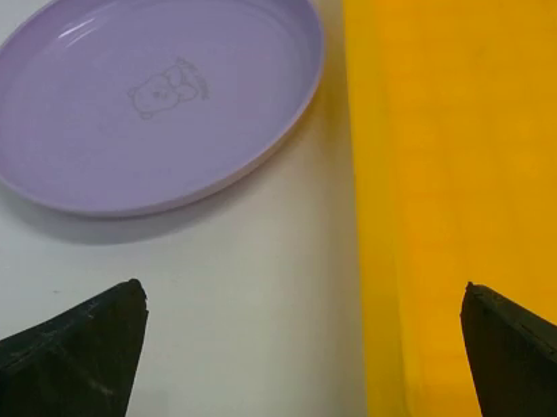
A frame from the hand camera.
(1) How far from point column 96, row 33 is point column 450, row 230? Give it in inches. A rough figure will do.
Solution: About 11 inches
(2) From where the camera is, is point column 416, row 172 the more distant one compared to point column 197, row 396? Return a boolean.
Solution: True
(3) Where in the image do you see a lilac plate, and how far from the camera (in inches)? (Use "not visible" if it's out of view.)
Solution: column 149, row 85, 13 inches
